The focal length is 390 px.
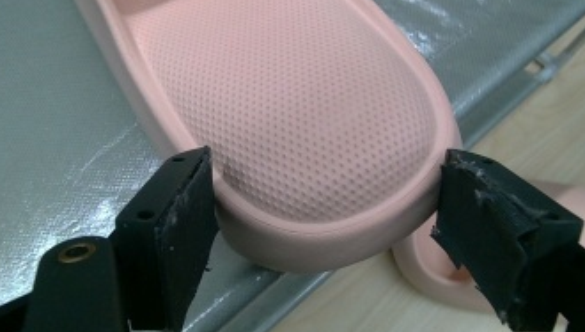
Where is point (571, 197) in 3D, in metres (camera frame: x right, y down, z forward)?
(0.187, 0.021, 0.255)

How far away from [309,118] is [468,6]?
0.388 feet

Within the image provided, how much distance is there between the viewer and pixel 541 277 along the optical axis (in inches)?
2.70

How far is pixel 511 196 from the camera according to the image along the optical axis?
0.244 feet

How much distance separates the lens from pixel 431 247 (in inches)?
11.51

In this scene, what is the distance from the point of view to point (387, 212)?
0.323ft

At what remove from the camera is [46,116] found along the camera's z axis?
6.01 inches

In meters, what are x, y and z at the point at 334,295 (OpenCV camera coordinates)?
(0.032, 0.100, 0.299)

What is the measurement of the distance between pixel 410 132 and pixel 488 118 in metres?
0.293

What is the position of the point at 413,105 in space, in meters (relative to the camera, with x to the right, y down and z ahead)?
(0.037, -0.018, 0.115)

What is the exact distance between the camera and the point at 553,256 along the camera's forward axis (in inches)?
2.65

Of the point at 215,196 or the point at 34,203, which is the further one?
the point at 34,203

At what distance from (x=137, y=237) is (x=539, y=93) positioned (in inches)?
16.48

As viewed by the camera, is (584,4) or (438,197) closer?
(438,197)

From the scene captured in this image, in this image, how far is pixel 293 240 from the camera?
98 mm

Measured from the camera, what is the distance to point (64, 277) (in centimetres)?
6.1

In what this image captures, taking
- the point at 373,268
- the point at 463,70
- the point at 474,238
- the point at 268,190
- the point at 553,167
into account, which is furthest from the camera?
the point at 553,167

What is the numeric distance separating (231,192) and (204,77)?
5.7 centimetres

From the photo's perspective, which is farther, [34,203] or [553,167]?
[553,167]

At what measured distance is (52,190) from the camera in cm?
14.2

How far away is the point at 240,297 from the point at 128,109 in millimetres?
90

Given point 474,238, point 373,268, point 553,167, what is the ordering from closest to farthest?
point 474,238
point 373,268
point 553,167
